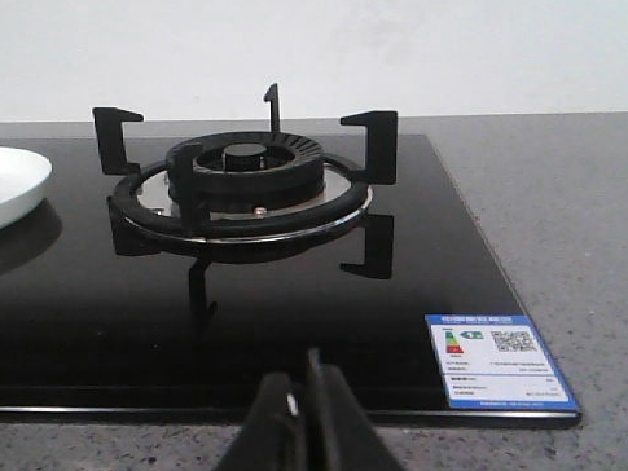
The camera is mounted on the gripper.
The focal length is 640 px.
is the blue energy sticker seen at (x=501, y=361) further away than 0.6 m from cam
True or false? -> False.
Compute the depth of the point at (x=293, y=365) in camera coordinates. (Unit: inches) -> Estimated at 10.4 in.
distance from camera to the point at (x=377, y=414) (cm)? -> 23.6 cm or so.
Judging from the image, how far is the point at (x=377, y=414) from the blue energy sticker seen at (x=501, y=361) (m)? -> approx 0.061 m
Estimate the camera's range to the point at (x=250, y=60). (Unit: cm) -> 69.7 cm.
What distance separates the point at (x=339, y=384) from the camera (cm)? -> Estimated at 9.7 cm.
